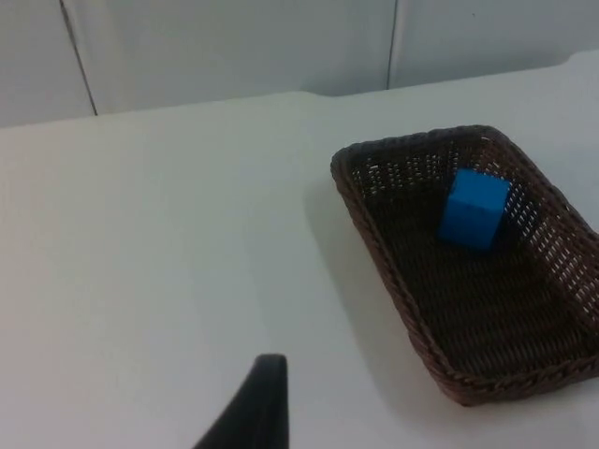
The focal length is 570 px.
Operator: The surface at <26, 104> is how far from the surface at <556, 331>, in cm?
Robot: It's about 62.0 centimeters.
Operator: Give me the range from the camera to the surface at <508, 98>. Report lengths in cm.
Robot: Depth: 78.6 centimeters.
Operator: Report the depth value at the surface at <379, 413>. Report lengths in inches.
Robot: Close to 17.3 inches.
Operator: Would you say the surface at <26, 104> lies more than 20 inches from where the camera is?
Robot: Yep
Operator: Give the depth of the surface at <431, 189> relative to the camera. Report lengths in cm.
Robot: The surface at <431, 189> sits about 60.6 centimeters away.
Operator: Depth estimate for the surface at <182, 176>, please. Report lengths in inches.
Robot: Its depth is about 25.3 inches.
